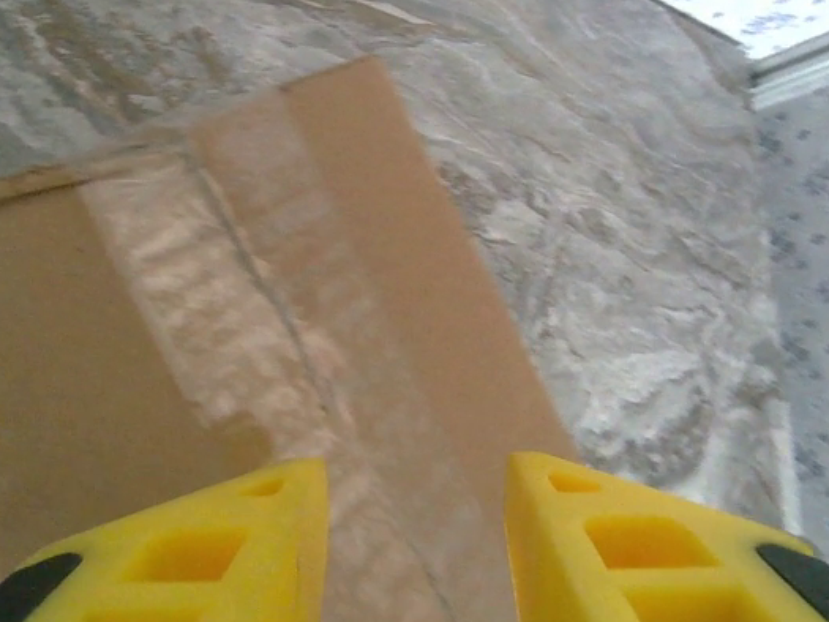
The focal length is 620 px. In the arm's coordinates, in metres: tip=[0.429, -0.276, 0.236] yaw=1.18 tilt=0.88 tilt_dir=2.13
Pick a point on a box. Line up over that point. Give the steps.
Box: at (247, 288)
Spot straight below the gripper: (125, 430)
Offset right in the image ≈ -0.010 m (measured parallel to the ground, though from here the point appears right of the landing spot)
Offset up in the image ≈ 0.036 m
Image right, in the arm's axes = (cos(yaw), sin(yaw)) = (cos(1.18), sin(1.18)) = (0.381, 0.925)
Image up, in the arm's axes = (-sin(yaw), cos(yaw)) = (-0.925, 0.381)
Move = offset right * image right + offset up * image up = -0.010 * (0.381, 0.925) + 0.036 * (-0.925, 0.381) = (-0.037, 0.004) m
Target = tip + move = (0.429, -0.276) + (-0.037, 0.004) = (0.392, -0.272) m
Distance to move = sqrt((-0.037)^2 + 0.004^2) = 0.037 m
Already lined up (within 0.02 m)? 0.037 >= 0.02, so no
